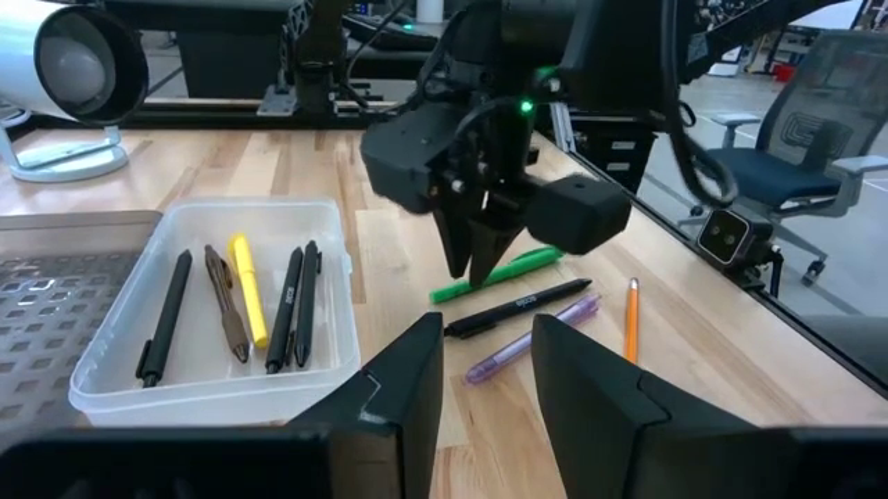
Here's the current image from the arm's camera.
Prompt: which is closer to the gripper's fingertips, the green pen at (529, 262) or the black pen at (479, 323)? give the object's name.
Response: black pen

Prompt: Is the yellow pen at (239, 247) farther than 7 in from the gripper's fingertips by straight-line distance? Write 1 for yes and 0 for no.
Response: 1

Prompt: On the image's horizontal axis, does the yellow pen at (239, 247) fall left or right of the purple pen at (580, 311)?
Response: left

Prompt: Is the gap between the gripper fingertips and the orange pencil at (633, 283) larger than 8 in, measured in a straight line? Write 1 for yes and 0 for no.
Response: 1

